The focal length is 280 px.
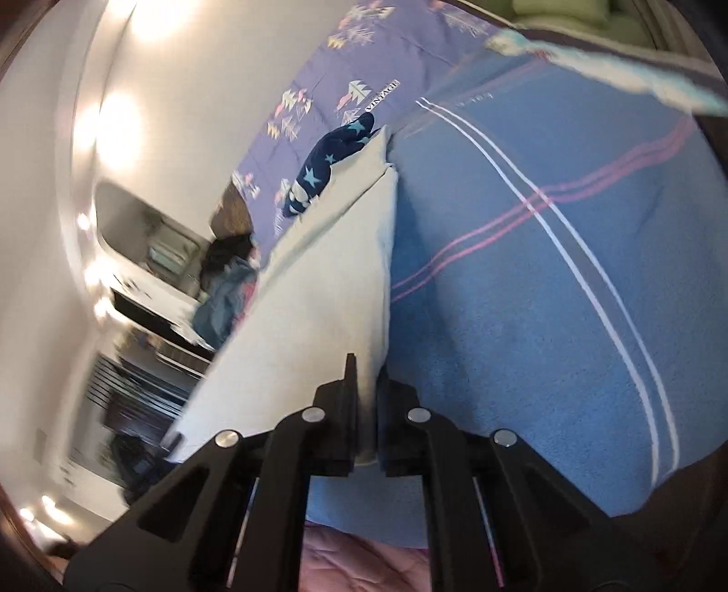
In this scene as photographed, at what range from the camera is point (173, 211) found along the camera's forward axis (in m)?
1.883

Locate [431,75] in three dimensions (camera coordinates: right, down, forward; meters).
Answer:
(0.223, -0.710, 0.715)

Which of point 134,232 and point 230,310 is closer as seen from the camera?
point 230,310

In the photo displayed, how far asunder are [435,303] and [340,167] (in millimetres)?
467

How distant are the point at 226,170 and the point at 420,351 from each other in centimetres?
191.2

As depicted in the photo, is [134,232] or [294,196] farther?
[134,232]

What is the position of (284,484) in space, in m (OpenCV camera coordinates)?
(-0.019, 0.045, 0.051)

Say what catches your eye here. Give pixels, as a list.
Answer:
- pink quilt (364, 560)
- cloth (319, 292)

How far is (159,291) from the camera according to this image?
9.238 ft

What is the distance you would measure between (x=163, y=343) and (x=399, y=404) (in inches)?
191.73

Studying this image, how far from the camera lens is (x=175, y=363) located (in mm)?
3682

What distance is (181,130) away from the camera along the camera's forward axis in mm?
1370

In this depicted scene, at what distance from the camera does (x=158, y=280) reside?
2779 millimetres

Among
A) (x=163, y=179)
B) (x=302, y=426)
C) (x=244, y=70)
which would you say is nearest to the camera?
(x=302, y=426)

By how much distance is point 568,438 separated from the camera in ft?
0.290

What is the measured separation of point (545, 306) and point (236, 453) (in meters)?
0.157

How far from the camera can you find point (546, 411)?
10.4 cm

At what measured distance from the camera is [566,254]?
13.5 centimetres
